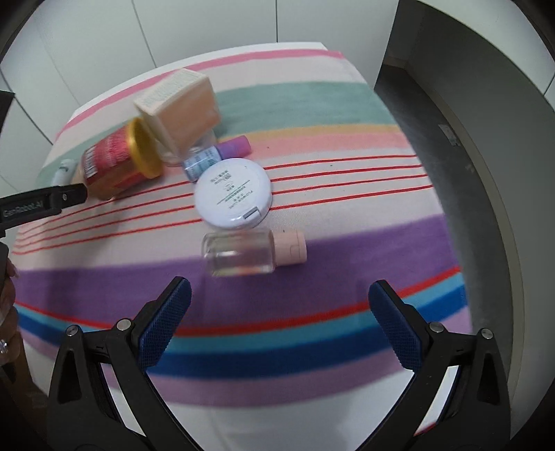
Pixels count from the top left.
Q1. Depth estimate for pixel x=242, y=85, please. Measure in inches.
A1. 8.7 inches.

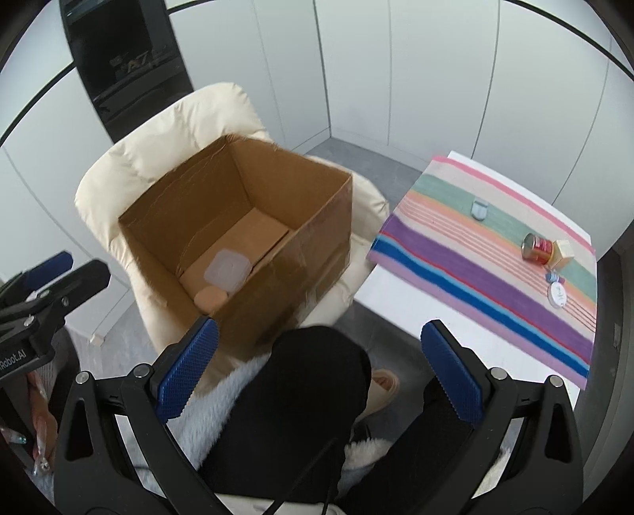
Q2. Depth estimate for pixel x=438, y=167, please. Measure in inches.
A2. 22.1 inches.

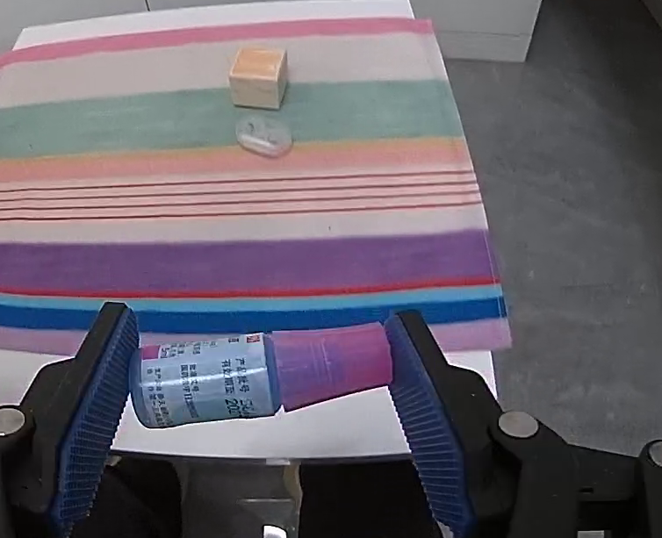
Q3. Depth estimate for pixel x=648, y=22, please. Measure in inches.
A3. 52.7 inches.

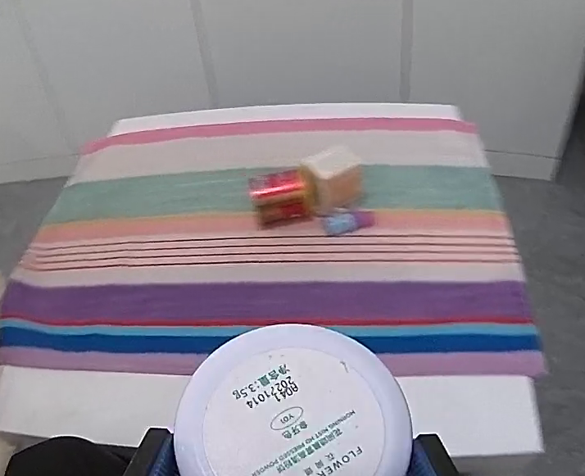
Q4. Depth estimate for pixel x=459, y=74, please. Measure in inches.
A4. 43.9 inches.

